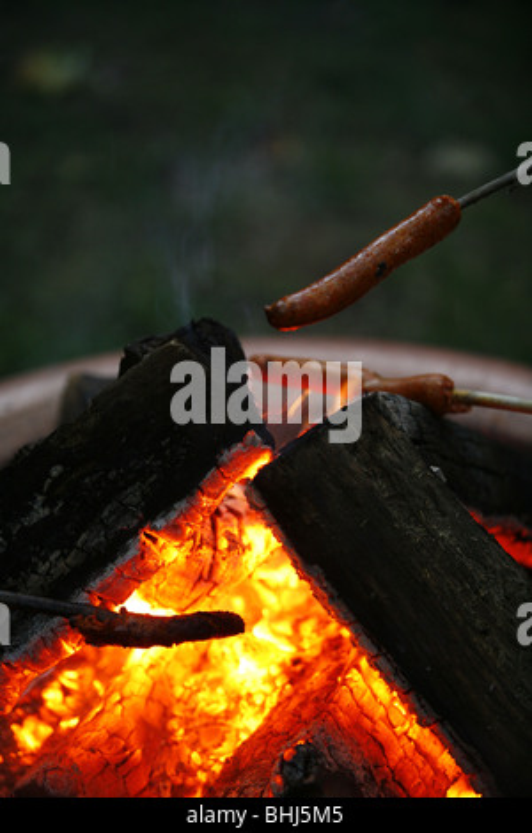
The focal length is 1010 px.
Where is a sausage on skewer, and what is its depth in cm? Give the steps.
Pixel: (378, 259)
Endpoints: (275, 326), (516, 169)
Size in pixels = √((516 - 275)² + (326 - 169)²) = 288 px
True size ≈ 14.5 cm
Distance = focal length · true size / size in pixels = 1010 · 14.5 / 288 = 50.9 cm
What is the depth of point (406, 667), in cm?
47.4
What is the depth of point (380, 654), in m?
0.48
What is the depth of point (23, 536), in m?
0.49
